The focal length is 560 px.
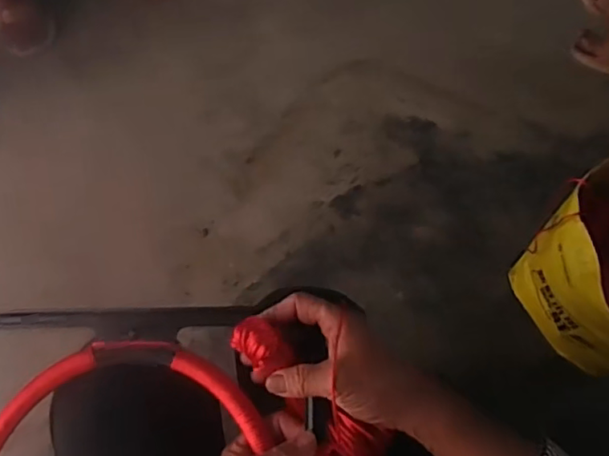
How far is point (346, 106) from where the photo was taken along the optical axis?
1.069 m

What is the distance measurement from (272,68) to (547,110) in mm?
523

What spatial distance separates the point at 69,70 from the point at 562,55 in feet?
3.206

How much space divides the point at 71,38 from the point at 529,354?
3.565ft

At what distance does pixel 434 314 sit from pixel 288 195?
12.74 inches

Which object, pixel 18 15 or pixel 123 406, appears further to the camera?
pixel 18 15

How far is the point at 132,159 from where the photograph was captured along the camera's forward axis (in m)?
1.064

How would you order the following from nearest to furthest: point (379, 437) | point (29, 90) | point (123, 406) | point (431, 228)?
point (379, 437) < point (123, 406) < point (431, 228) < point (29, 90)

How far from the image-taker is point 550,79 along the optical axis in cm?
100.6

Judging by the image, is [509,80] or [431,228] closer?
[431,228]

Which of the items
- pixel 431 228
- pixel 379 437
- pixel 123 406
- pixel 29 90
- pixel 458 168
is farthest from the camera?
pixel 29 90

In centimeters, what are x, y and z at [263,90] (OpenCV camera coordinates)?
(-8.0, -27.3, 108.9)

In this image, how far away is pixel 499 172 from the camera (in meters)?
0.997

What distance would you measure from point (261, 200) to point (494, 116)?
45.8 centimetres

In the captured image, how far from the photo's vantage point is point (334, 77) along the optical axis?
1091mm

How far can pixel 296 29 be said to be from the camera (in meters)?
1.116

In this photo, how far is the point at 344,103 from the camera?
1068 mm

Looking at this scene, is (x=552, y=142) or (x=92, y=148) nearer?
(x=552, y=142)

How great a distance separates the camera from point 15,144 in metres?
1.096

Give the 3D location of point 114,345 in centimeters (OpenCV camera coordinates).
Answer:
(-16.2, 9.9, 49.4)

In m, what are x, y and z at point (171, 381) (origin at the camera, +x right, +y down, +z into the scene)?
(-0.110, 0.126, 0.483)

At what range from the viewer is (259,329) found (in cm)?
43.5

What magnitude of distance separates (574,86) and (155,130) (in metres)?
0.781
